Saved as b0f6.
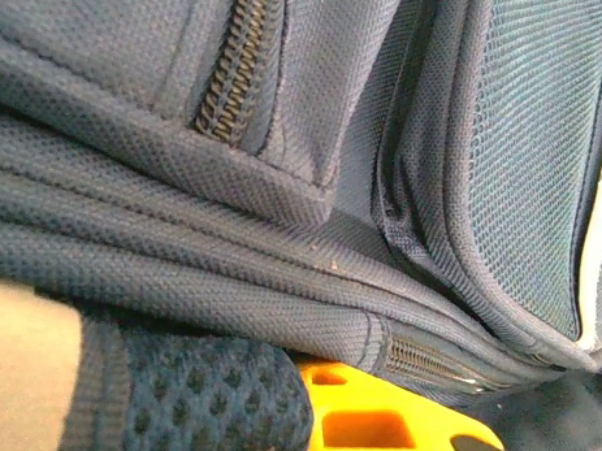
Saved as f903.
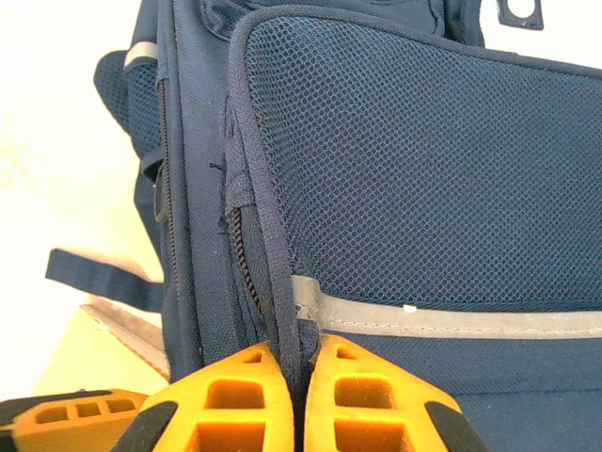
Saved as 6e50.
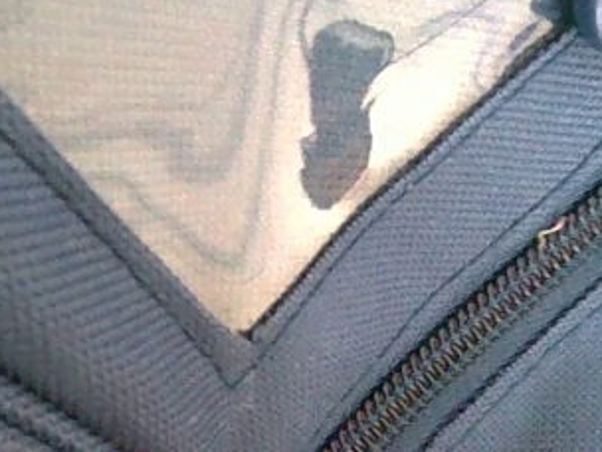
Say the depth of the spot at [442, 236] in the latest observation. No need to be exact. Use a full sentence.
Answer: From where the picture was taken, the spot at [442, 236] in the latest observation is about 101 mm away.
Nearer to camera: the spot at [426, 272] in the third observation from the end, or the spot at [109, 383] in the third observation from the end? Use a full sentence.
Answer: Between the spot at [426, 272] in the third observation from the end and the spot at [109, 383] in the third observation from the end, the one that comes first in depth is the spot at [109, 383] in the third observation from the end.
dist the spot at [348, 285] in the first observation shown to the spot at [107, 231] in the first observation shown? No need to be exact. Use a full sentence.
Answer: The actual distance between the spot at [348, 285] in the first observation shown and the spot at [107, 231] in the first observation shown is close to 44 mm.
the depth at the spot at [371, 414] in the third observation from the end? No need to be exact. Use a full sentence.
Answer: The camera sees the spot at [371, 414] in the third observation from the end at a depth of 74 mm.
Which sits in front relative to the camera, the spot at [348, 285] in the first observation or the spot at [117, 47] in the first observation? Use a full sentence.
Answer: Out of the spot at [348, 285] in the first observation and the spot at [117, 47] in the first observation, closest to the camera is the spot at [117, 47] in the first observation.
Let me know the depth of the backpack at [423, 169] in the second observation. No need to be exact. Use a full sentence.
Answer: The distance from the camera to the backpack at [423, 169] in the second observation is 131 mm.
